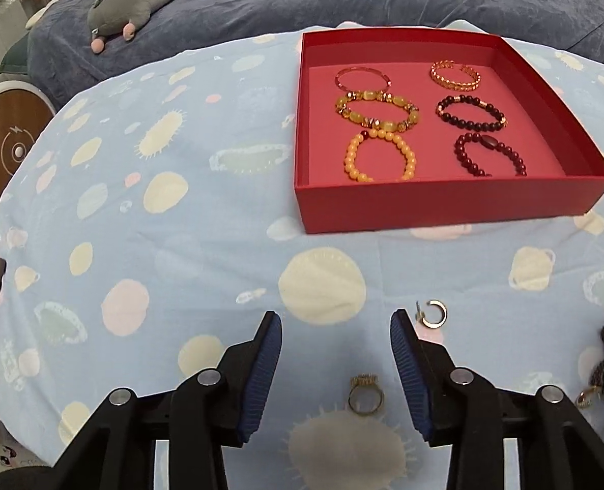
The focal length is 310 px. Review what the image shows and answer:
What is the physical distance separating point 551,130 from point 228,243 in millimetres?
307

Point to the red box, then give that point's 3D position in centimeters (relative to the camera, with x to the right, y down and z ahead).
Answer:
(451, 206), at (9.3, -2.4, 17.9)

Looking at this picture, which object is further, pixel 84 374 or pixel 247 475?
pixel 84 374

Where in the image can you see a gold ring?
(366, 397)

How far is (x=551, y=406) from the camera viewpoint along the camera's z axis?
5.4 centimetres

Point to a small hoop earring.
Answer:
(433,312)

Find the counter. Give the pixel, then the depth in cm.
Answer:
(212, 261), 21.6 cm

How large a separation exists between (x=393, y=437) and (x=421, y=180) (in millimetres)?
144

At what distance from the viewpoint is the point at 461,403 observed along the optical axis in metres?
0.07

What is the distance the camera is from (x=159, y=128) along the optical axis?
0.31 metres

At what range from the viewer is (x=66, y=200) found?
11.35 inches

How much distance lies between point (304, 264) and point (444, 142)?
0.533 ft

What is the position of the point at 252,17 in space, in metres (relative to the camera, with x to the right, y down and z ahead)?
(-0.154, -0.623, 0.693)

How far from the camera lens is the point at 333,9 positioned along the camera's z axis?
668mm

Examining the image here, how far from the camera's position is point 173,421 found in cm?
6.3

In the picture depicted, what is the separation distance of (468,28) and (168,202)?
47.4 cm

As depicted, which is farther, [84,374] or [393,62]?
[393,62]

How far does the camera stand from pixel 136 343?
0.19 meters

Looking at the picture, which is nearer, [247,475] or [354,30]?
[247,475]

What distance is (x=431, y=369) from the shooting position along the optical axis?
0.08 metres

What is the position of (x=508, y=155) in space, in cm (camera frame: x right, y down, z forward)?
(17.9, -7.8, 22.4)
